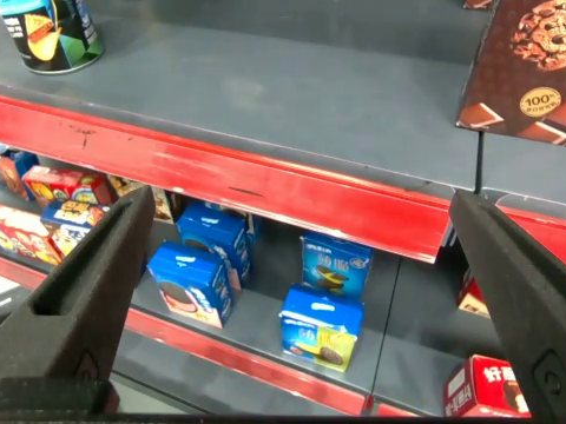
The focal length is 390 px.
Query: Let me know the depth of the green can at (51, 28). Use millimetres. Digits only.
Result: 300
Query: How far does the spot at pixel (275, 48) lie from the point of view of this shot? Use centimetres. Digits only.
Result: 33.9
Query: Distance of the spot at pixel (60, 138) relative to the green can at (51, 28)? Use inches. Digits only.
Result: 3.4
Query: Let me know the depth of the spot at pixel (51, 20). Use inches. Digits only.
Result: 11.7
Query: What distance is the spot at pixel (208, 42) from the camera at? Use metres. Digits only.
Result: 0.350
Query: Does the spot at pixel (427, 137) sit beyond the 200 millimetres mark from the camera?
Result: yes
